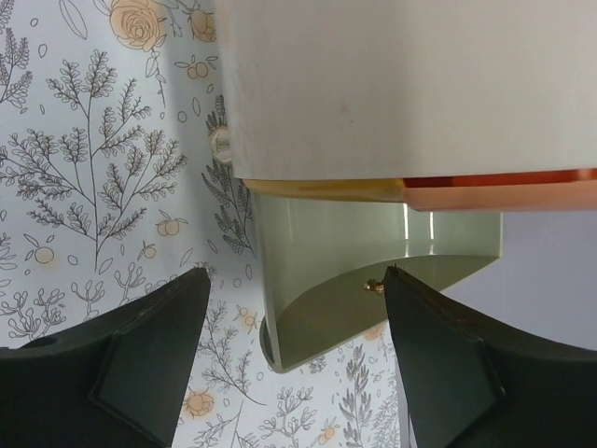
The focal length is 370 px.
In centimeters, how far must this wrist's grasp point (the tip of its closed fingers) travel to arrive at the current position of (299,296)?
12.1

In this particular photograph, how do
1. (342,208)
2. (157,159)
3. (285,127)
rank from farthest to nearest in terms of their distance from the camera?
1. (342,208)
2. (157,159)
3. (285,127)

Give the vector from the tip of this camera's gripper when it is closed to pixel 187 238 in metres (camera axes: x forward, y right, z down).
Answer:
(0.089, -0.071, -0.012)

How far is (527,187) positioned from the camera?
0.069 meters

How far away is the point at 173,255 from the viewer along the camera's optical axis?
23.5 centimetres

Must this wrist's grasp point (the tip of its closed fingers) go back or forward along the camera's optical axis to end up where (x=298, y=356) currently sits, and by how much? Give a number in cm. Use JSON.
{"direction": "forward", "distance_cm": 3.4}

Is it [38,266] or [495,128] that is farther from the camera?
[38,266]

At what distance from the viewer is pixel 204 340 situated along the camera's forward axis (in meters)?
0.254

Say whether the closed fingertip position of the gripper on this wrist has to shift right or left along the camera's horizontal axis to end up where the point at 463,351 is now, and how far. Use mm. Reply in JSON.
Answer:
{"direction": "right", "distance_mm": 37}

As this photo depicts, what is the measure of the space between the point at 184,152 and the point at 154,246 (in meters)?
0.062

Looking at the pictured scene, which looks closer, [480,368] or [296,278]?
[480,368]

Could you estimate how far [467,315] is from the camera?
94mm

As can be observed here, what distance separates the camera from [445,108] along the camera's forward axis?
0.238 ft

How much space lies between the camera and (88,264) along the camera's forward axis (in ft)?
0.691

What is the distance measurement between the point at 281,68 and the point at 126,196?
0.151m

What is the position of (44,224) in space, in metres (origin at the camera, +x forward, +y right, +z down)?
(0.197, -0.138, -0.002)

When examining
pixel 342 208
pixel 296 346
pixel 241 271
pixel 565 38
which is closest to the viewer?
pixel 565 38

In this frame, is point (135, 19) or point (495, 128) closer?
point (495, 128)

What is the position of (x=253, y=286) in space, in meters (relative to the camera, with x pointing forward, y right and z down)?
(0.268, -0.033, 0.042)

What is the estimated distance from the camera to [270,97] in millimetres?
111

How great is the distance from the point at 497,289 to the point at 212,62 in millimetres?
283

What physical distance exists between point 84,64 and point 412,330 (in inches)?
8.27

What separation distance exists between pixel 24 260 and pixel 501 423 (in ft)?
0.739

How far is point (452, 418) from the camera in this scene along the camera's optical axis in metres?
0.084

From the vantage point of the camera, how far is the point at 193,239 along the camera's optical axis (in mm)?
240

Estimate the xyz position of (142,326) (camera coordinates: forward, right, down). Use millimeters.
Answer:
(88, -38, 24)

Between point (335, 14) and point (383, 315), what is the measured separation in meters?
0.174
